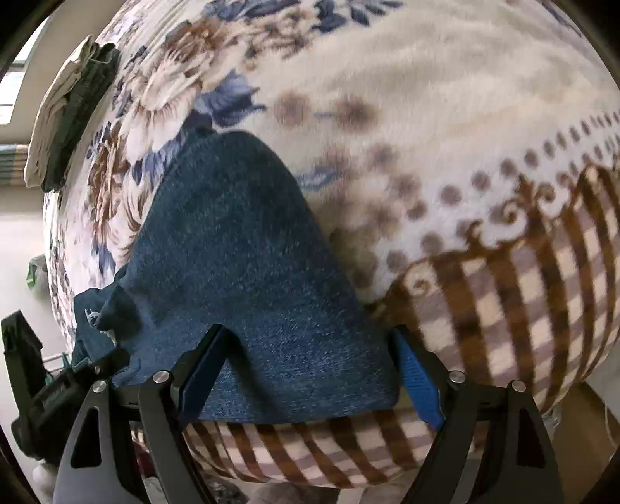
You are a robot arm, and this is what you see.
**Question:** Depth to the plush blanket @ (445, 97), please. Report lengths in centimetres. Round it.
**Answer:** 10 cm.

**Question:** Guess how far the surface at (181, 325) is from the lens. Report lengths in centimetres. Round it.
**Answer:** 14 cm.

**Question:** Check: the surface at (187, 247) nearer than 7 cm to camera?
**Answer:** No.

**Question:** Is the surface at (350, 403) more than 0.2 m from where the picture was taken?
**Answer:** No.

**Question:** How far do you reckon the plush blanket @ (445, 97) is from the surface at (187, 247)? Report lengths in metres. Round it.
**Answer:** 0.17 m.

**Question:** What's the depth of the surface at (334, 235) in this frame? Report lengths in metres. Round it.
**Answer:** 0.13 m.

